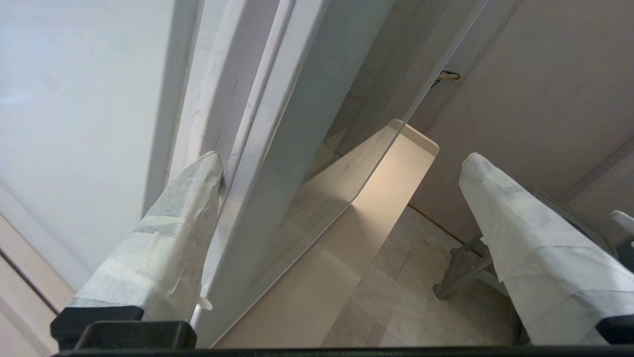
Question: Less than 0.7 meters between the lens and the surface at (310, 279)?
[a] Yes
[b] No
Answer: a

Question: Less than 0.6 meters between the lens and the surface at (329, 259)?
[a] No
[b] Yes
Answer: b

